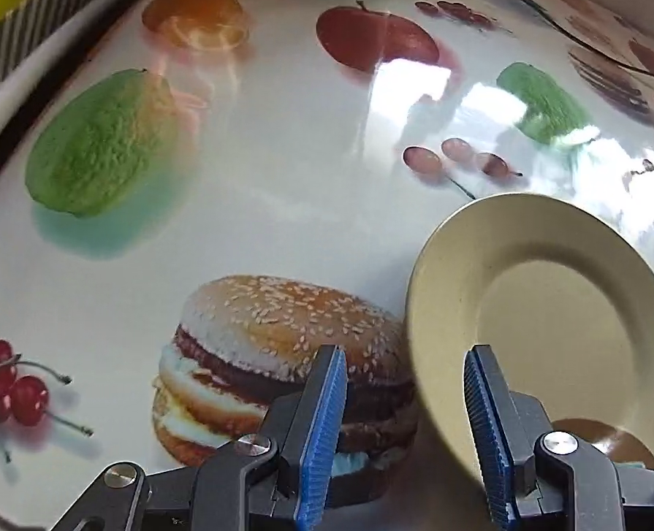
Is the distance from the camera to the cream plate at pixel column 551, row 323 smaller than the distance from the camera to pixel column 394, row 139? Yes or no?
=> Yes
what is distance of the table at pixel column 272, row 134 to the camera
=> 8.1 inches
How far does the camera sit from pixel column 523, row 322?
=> 6.8 inches
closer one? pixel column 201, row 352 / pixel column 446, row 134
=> Pixel column 201, row 352
